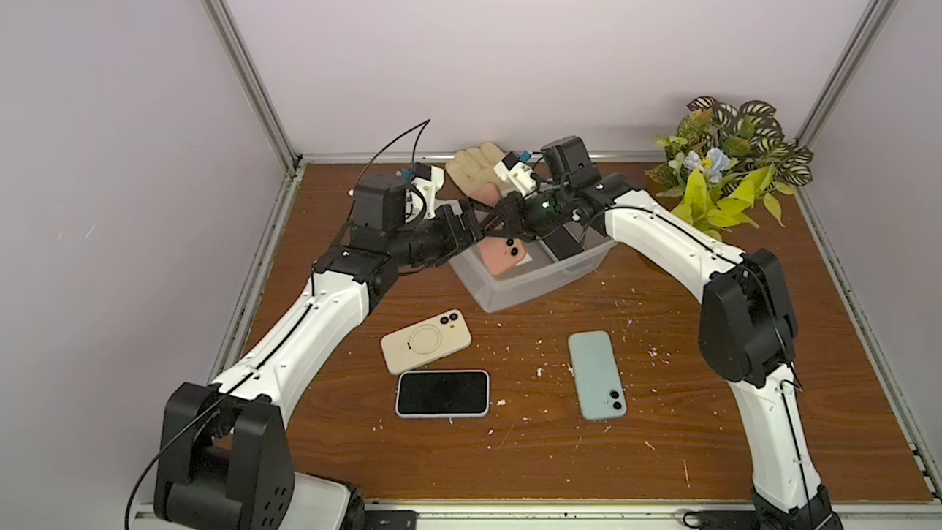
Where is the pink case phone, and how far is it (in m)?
(500, 254), 0.855 m
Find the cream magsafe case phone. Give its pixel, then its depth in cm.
(414, 347), 93.5 cm
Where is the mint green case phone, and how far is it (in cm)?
(598, 374), 90.4 cm
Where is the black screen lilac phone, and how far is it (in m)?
(421, 395), 0.891 m
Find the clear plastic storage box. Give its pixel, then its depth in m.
(541, 269), 0.885 m
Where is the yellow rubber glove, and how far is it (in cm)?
(472, 172), 119.9 cm
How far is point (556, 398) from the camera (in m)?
0.88
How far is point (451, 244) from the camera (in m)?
0.72
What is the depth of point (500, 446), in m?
0.83
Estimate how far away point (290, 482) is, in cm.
47.2
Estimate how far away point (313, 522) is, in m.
0.59
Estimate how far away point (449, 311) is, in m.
0.97
